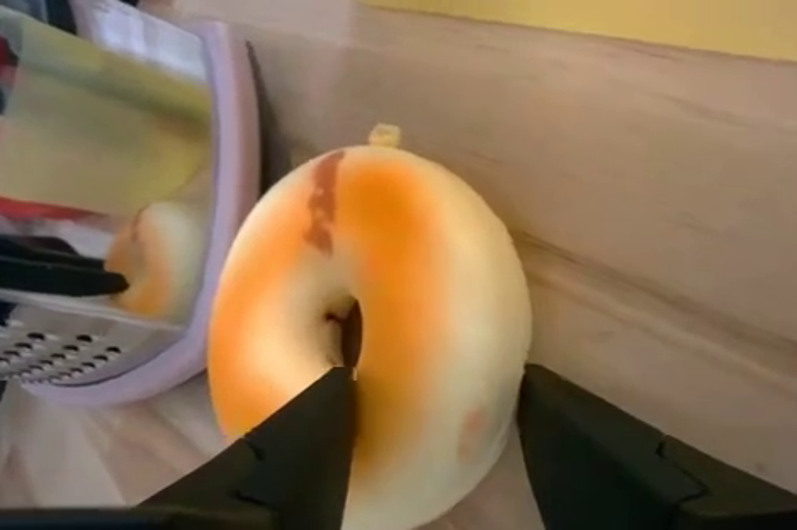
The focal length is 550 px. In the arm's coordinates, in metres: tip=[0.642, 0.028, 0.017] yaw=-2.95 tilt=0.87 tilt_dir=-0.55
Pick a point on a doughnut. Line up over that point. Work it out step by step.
Doughnut: pixel (373, 332)
Where the gripper would land: (450, 394)
Offset right in the picture ≈ -0.007 m
Offset up in the picture ≈ 0.012 m
Picture right, in the arm's axes = (cos(yaw), sin(yaw)) = (cos(-2.95), sin(-2.95)) = (-0.982, -0.190)
Picture up, in the arm's axes = (-sin(yaw), cos(yaw)) = (0.190, -0.982)
Move = offset right * picture right + offset up * picture up = -0.007 * (-0.982, -0.190) + 0.012 * (0.190, -0.982) = (0.009, -0.010) m
Goal = tip + move = (0.642, 0.028) + (0.009, -0.010) = (0.651, 0.018) m
Distance to move = sqrt(0.009^2 + (-0.010)^2) = 0.013 m
Lined up before moving (within 0.02 m)? 0.013 < 0.02, so yes
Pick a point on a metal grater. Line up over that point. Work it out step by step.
Metal grater: pixel (41, 206)
Where the gripper would land: (450, 394)
Offset right in the picture ≈ -0.091 m
Offset up in the picture ≈ 0.047 m
Picture right, in the arm's axes = (cos(yaw), sin(yaw)) = (cos(-2.95), sin(-2.95)) = (-0.982, -0.190)
Picture up, in the arm's axes = (-sin(yaw), cos(yaw)) = (0.190, -0.982)
Move = offset right * picture right + offset up * picture up = -0.091 * (-0.982, -0.190) + 0.047 * (0.190, -0.982) = (0.098, -0.029) m
Goal = tip + move = (0.642, 0.028) + (0.098, -0.029) = (0.740, -0.001) m
Distance to move = sqrt(0.098^2 + (-0.029)^2) = 0.102 m
Lined up before moving (within 0.02 m)? 0.102 >= 0.02, so no
